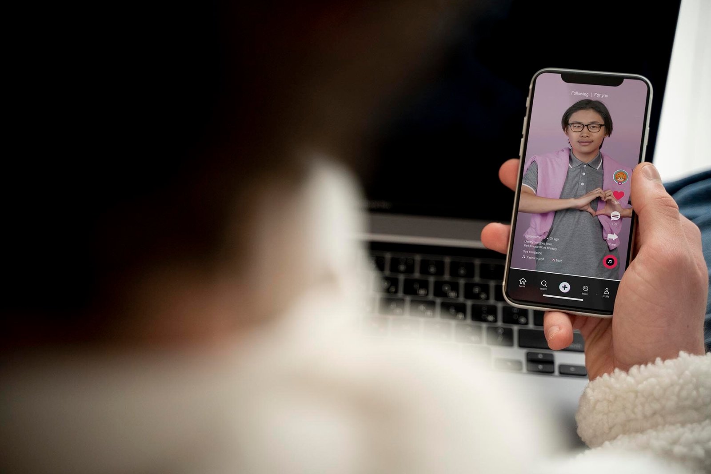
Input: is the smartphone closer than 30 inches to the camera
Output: yes
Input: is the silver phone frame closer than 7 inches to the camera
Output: no
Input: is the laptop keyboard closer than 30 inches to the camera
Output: yes
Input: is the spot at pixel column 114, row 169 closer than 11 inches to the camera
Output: no
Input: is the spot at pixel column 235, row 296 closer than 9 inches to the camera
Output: no
